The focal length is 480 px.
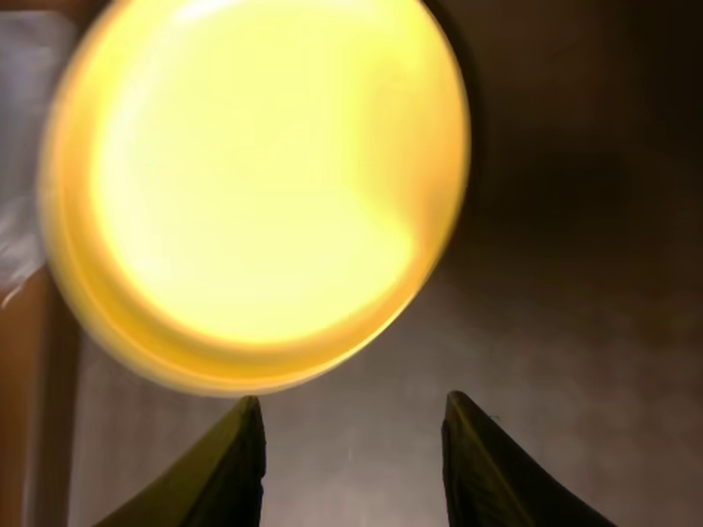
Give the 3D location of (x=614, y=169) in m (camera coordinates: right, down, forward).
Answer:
(0.094, -0.034, 0.170)

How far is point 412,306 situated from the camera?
0.186 m

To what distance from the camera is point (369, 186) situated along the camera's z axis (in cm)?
18.9

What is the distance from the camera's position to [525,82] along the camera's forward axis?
0.588 feet

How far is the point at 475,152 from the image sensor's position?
0.599 ft

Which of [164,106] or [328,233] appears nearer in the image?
[328,233]

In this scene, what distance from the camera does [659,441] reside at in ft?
0.531

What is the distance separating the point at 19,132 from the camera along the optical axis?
23.2 centimetres

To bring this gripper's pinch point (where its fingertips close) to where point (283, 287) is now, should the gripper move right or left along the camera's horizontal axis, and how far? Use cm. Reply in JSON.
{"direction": "left", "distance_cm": 2.6}

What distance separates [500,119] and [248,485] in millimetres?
155

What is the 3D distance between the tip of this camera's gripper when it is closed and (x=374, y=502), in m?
0.108

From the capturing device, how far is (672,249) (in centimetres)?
16.4

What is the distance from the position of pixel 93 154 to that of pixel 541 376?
215 millimetres

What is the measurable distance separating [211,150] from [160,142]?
0.027 meters

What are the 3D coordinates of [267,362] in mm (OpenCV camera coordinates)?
(-34, 40, 194)

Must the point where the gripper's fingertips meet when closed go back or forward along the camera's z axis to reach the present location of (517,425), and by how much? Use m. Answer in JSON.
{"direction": "forward", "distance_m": 0.079}

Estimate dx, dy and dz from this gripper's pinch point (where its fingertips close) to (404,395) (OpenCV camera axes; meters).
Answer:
(0.022, 0.017, 0.089)

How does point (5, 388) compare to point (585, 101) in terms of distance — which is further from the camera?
point (5, 388)

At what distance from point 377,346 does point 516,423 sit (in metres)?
0.058

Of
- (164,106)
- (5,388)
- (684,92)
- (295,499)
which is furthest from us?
(5,388)

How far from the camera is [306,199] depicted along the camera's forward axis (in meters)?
0.196

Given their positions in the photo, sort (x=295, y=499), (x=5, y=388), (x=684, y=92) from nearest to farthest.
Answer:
1. (x=684, y=92)
2. (x=295, y=499)
3. (x=5, y=388)

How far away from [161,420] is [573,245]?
0.186 meters

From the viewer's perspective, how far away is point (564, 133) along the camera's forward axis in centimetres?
17.5

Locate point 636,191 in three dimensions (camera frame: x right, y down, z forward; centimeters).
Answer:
(10.0, -2.6, 16.8)

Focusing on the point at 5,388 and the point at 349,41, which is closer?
the point at 349,41

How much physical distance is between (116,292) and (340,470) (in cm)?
12.5
